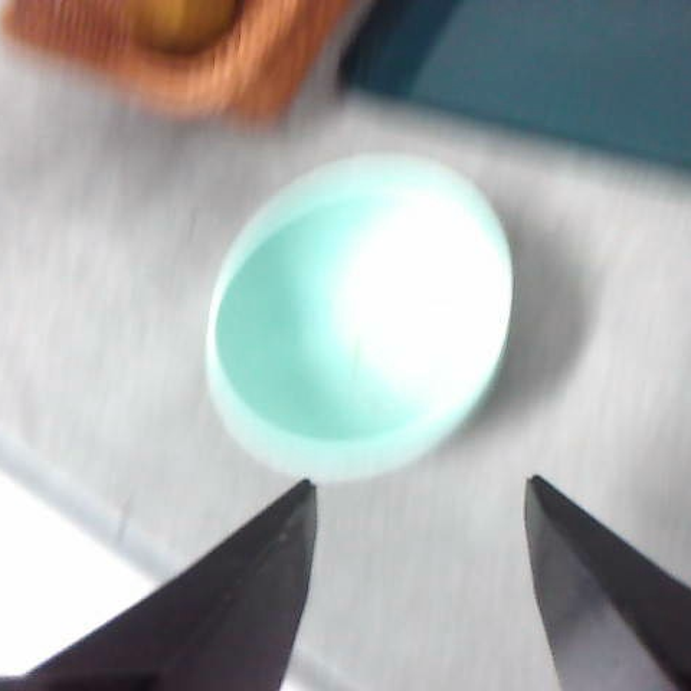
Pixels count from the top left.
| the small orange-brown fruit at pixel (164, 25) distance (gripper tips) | 33.3 centimetres |
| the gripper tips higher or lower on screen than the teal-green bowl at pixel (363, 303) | lower |
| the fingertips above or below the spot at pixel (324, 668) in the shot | above |
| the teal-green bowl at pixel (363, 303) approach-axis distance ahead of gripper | 18.4 centimetres |
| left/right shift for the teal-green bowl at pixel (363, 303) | 2.6 centimetres to the left |
